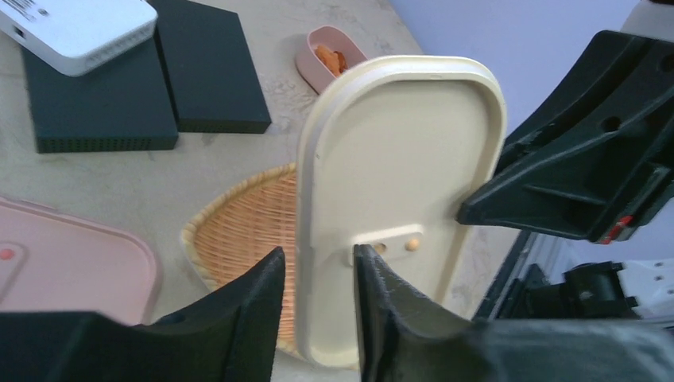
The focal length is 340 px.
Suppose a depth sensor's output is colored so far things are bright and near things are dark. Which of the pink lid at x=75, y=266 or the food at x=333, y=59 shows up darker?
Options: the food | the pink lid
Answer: the pink lid
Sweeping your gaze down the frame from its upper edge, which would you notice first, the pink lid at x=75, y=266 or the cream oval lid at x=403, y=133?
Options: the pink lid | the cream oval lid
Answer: the cream oval lid
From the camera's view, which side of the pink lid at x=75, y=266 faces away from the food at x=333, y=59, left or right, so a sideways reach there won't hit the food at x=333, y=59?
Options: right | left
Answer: left
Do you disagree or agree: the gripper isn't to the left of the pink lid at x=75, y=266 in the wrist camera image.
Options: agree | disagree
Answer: agree
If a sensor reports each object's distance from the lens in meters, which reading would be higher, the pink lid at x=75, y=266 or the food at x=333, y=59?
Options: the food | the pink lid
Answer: the food
